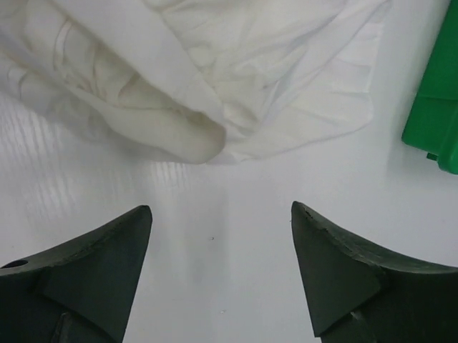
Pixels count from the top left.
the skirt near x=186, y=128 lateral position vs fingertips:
left: 2.5 cm
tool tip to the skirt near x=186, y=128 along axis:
6.9 cm
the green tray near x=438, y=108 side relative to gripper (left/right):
right
